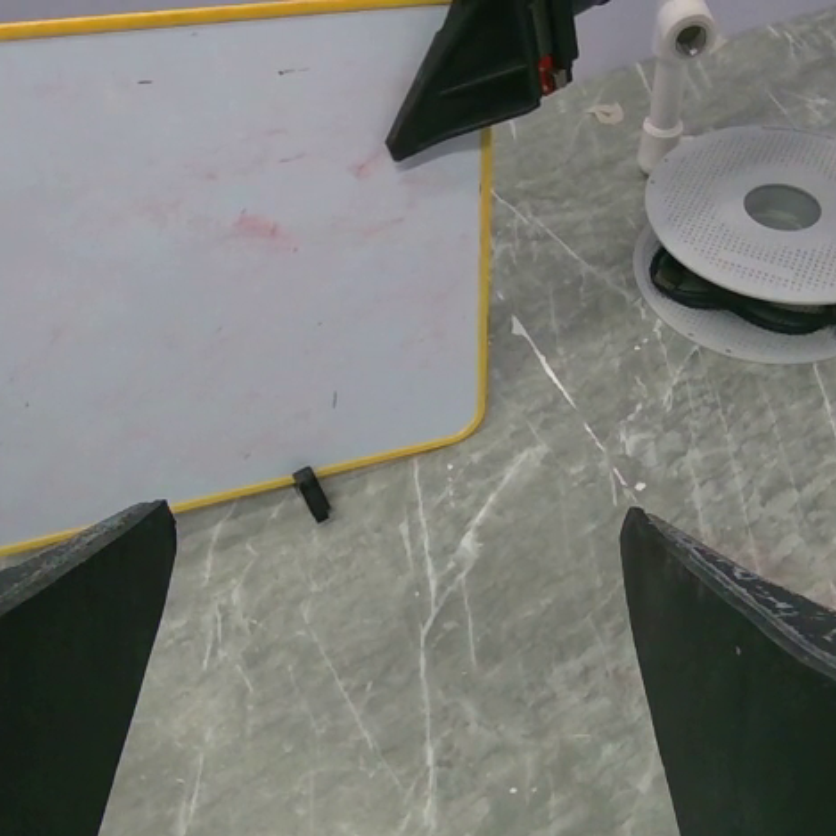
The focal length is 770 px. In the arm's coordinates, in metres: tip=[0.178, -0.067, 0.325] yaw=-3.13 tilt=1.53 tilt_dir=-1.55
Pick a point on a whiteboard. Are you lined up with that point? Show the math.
Whiteboard: at (134, 286)
Going straight down, the gripper lands at: (453, 827)
Gap right in the image ≈ -0.164 m
Gap up in the image ≈ 0.233 m
Image right, in the arm's axes = (cos(yaw), sin(yaw)) = (cos(-3.13), sin(-3.13)) = (-1.000, -0.012)
Image up, in the arm's axes = (-sin(yaw), cos(yaw)) = (0.012, -1.000)
Move = gap right × image right + gap up × image up = -0.164 × (-1.000, -0.012) + 0.233 × (0.012, -1.000) = (0.167, -0.231) m
Goal = tip + move = (0.178, -0.067) + (0.167, -0.231) = (0.345, -0.298) m
Distance to move = √(0.167² + (-0.231)²) = 0.285 m
Lined up (within 0.02 m)? 0.285 ≥ 0.02, so no
